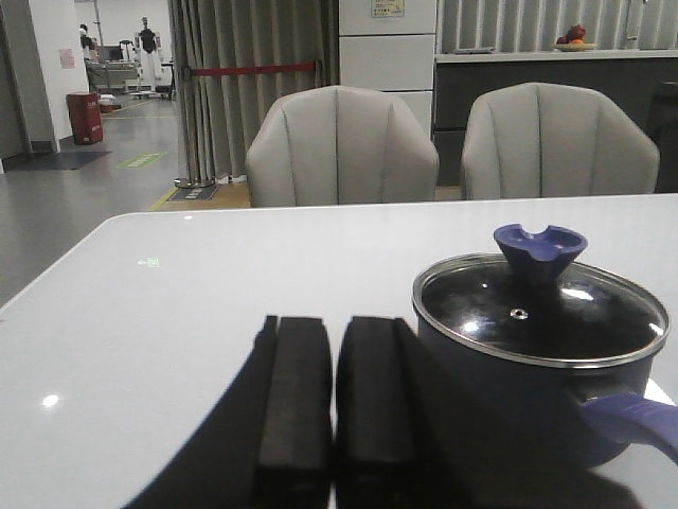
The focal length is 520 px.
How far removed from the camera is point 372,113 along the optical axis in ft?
4.346

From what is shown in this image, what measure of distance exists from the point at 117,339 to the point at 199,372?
0.112 m

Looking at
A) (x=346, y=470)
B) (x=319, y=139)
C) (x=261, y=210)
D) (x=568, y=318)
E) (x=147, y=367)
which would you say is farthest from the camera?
(x=319, y=139)

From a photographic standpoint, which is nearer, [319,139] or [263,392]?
[263,392]

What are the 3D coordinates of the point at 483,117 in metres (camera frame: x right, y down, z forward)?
(0.357, -0.282, 1.295)

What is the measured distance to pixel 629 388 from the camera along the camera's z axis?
31.4 cm

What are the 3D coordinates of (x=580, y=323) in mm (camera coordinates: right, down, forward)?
(155, 60, 338)

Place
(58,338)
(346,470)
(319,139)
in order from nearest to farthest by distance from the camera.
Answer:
(346,470)
(58,338)
(319,139)

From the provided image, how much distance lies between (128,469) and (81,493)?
31 mm

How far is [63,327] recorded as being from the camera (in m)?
0.533

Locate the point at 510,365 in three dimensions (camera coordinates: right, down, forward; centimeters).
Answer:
(10.5, 8.3, 32.1)

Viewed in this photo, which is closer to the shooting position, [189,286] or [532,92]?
[189,286]

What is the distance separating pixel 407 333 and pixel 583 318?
0.932 feet

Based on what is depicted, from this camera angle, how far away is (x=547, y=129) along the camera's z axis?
134.0 centimetres

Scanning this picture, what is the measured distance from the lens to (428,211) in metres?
0.884

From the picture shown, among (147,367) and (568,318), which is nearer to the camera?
(568,318)

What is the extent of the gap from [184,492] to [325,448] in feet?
0.071

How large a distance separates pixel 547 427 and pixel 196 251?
20.61 inches

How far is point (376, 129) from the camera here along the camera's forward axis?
1317 millimetres

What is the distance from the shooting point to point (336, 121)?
4.421 ft

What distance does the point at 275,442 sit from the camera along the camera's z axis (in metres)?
0.074

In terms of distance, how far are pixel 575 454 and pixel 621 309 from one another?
0.102 meters

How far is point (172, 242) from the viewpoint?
762mm
